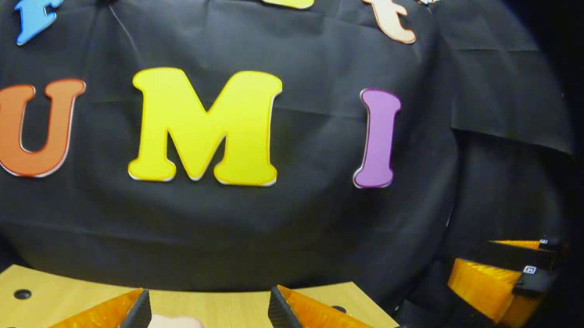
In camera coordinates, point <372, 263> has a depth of 70.7 centimetres.
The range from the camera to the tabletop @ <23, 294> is 23.2 centimetres.
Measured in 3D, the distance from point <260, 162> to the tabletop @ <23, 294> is 71.5 centimetres.
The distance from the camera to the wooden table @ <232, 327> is 42.1 centimetres.
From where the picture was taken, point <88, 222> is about 40.3 centimetres away.
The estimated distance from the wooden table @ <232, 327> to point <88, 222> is 43.3 centimetres.
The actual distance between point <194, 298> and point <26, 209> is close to 51.6 centimetres.
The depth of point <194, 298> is 49.5 centimetres.
